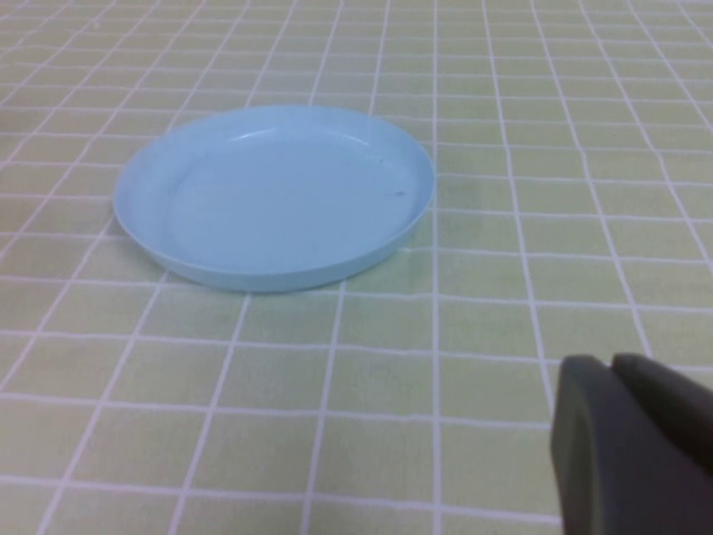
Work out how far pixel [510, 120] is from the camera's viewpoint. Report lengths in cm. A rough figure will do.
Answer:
51 cm.
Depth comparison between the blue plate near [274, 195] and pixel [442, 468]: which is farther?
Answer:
The blue plate near [274, 195].
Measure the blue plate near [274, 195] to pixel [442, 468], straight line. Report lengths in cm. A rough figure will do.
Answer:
22 cm.
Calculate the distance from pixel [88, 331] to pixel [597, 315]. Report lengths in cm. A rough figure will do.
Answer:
26 cm.
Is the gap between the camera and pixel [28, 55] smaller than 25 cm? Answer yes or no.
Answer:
No.
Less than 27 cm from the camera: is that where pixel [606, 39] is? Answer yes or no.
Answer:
No.
